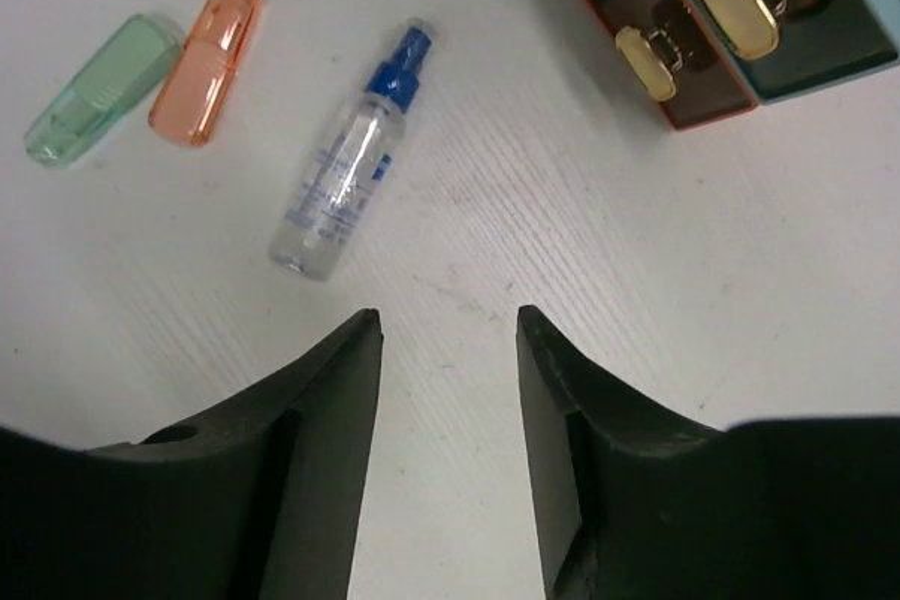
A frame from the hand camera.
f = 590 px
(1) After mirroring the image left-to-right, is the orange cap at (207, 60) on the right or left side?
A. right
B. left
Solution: A.
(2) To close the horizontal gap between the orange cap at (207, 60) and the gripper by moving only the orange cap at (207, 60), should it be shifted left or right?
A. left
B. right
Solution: B.
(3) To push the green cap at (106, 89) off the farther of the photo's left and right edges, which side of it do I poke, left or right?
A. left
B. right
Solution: A.
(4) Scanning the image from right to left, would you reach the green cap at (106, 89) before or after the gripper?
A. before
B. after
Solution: B.
